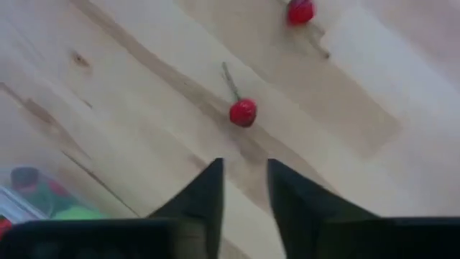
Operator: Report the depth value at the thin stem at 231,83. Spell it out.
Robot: Twenty centimetres
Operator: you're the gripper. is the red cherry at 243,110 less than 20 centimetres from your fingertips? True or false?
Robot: True
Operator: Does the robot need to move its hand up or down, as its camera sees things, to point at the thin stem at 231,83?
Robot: Up
